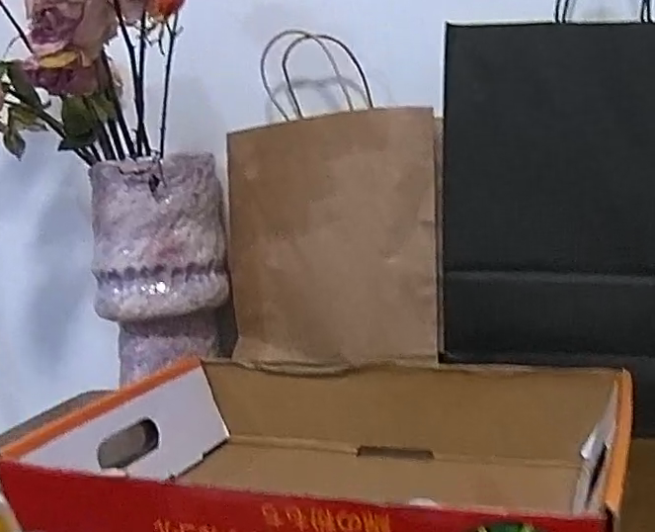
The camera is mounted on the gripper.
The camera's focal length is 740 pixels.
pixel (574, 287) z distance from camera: 54 cm.
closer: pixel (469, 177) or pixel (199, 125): Pixel (469, 177).
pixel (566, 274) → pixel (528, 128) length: 12 cm.
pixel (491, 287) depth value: 56 cm.
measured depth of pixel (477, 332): 57 cm.
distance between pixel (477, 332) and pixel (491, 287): 4 cm.
